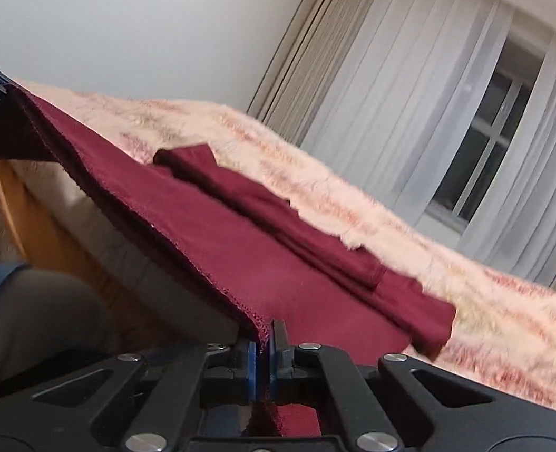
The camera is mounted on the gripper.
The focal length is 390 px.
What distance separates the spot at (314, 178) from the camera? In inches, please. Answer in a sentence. The camera is separated from the spot at (314, 178) by 40.8 in.
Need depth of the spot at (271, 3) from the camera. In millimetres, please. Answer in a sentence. The spot at (271, 3) has a depth from the camera of 2607 mm.
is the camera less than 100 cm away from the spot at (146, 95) No.
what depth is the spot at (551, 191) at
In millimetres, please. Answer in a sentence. The spot at (551, 191) appears at a camera distance of 2535 mm.
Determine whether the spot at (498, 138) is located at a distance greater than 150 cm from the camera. Yes.
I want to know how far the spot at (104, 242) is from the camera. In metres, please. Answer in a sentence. The camera sees the spot at (104, 242) at a depth of 0.405 m.
